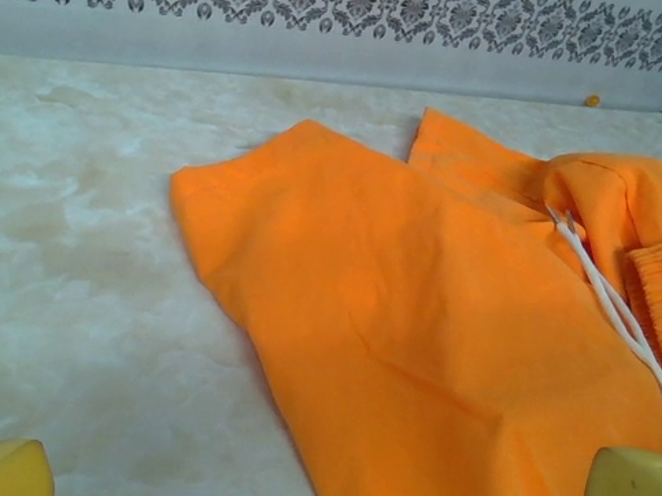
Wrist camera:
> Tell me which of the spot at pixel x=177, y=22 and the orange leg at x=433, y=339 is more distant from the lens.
spot at pixel x=177, y=22
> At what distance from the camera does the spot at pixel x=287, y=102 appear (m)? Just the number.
0.505
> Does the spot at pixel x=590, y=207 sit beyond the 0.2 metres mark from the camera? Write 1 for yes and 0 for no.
1
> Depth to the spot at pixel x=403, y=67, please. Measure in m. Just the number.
0.604
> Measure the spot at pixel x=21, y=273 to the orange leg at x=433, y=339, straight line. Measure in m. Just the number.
0.239
